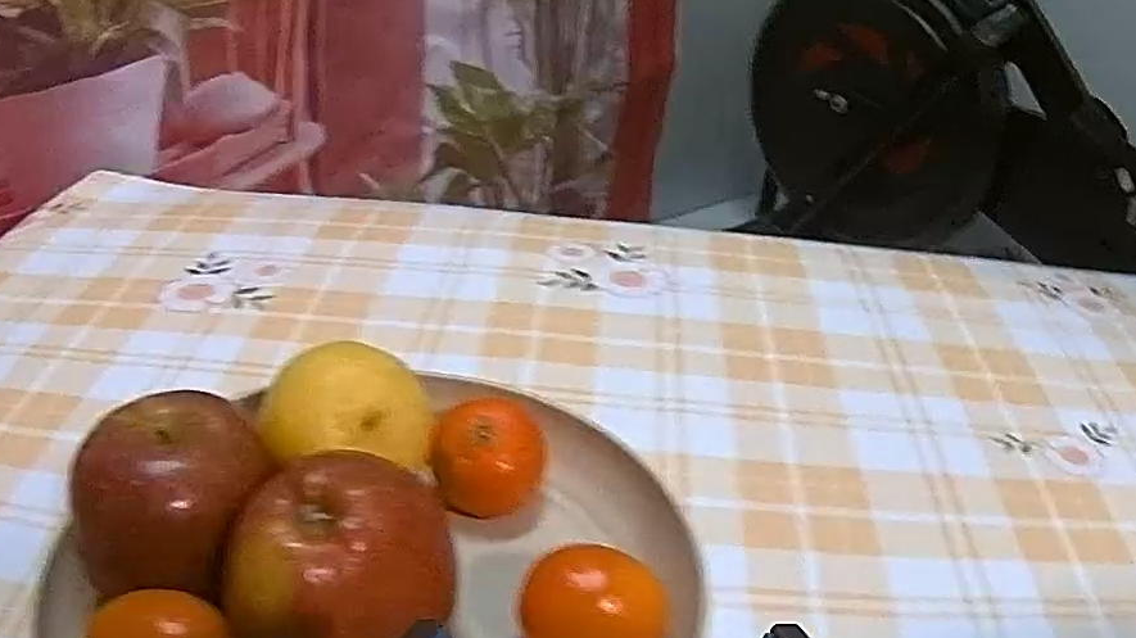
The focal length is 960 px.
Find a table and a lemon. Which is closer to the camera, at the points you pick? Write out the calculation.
Table: pixel (944, 419), depth ≈ 39.8 cm
Lemon: pixel (347, 399), depth ≈ 28.2 cm
Comparison: 28.2 < 39.8
Closer: lemon
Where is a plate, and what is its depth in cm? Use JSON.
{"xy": [623, 470], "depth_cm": 31.6}
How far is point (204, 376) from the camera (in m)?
0.383
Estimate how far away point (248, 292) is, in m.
0.445
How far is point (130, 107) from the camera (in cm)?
59.4
